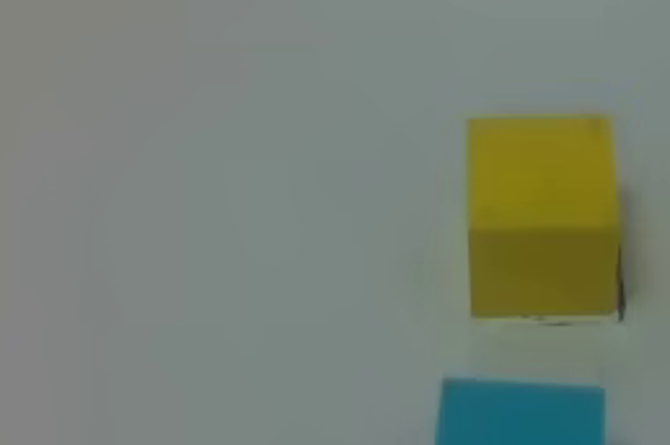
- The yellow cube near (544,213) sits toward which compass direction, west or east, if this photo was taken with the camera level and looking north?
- East.
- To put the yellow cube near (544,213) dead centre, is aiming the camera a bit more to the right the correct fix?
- Yes.
